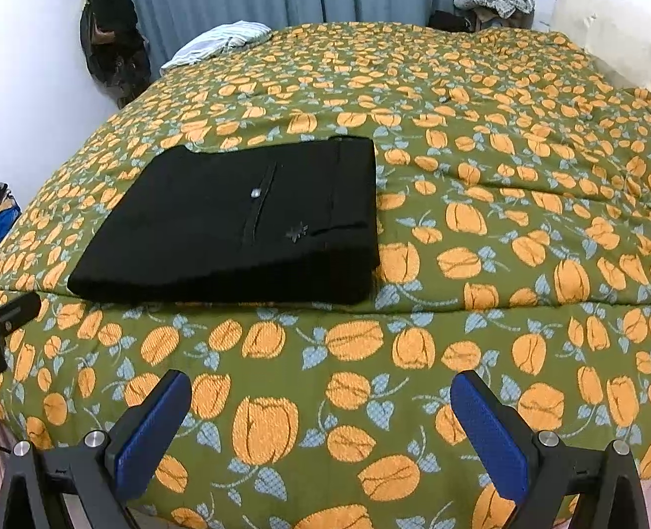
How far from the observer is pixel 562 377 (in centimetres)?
17.7

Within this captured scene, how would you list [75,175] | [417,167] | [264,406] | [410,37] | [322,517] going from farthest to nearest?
[410,37]
[75,175]
[417,167]
[264,406]
[322,517]

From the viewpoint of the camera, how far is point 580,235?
25.8 centimetres

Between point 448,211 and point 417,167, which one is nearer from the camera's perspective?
point 448,211

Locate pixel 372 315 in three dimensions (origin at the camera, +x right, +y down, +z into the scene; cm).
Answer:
(3.8, 4.1, 24.2)

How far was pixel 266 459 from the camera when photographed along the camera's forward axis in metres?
0.164

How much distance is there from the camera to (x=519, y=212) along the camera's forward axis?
30.2cm

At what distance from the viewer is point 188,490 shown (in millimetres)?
152

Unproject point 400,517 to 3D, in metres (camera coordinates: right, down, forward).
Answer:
(0.049, 0.159, 0.141)

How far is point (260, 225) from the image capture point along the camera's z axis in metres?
0.250

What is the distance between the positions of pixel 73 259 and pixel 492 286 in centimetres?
48.4

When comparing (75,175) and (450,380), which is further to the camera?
(75,175)

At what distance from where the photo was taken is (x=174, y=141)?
455 mm

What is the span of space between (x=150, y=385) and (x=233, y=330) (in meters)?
0.084

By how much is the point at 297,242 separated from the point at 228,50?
4.052ft

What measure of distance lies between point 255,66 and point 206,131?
47.3 cm

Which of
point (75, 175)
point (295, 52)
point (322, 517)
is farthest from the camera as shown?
point (295, 52)

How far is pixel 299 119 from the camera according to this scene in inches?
17.04

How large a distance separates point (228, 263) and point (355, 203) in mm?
113

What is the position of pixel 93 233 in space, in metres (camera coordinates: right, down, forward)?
(-0.320, -0.049, 0.335)

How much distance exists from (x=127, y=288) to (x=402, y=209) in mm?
287

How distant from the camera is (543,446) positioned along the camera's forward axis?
0.187 ft

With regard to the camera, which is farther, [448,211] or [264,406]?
[448,211]
